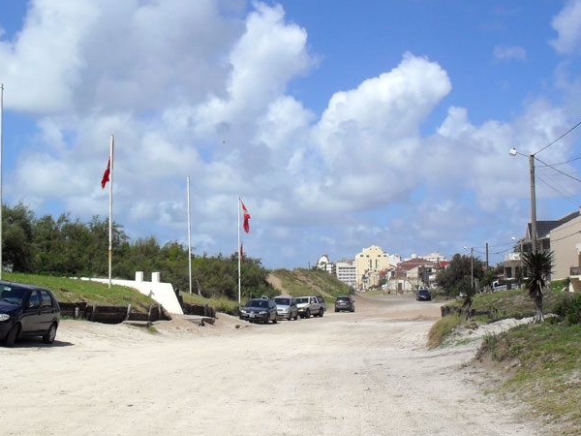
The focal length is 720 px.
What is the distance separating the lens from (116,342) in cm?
2423

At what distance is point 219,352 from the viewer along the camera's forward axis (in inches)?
840

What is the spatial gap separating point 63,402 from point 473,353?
10.2 meters

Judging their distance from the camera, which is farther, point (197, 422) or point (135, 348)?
point (135, 348)

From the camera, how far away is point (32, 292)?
2025 centimetres

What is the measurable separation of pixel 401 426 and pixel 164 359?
10.1m

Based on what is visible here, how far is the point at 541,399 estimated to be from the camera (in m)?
9.95

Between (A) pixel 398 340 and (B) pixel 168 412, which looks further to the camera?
(A) pixel 398 340

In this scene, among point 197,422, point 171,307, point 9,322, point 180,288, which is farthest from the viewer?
point 180,288

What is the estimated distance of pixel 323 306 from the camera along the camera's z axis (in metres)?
59.9

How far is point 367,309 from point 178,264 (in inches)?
845

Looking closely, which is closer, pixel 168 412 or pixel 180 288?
pixel 168 412

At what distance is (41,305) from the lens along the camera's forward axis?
20.4 m

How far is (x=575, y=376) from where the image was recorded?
1055cm

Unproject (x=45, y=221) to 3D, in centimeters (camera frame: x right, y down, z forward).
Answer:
(-2016, 31, 5881)

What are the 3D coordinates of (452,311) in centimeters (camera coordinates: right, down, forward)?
(678, 392, 2972)

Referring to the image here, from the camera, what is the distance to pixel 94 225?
218ft

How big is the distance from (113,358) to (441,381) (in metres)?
8.80

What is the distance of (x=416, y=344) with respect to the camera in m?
23.7

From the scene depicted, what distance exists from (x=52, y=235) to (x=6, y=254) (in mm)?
9877

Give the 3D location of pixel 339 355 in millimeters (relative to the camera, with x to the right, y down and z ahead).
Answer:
(1442, 4047, 20888)

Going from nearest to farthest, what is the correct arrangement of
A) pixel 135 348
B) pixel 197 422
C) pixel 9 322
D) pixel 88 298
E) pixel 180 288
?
pixel 197 422
pixel 9 322
pixel 135 348
pixel 88 298
pixel 180 288

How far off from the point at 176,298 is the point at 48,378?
2714 centimetres
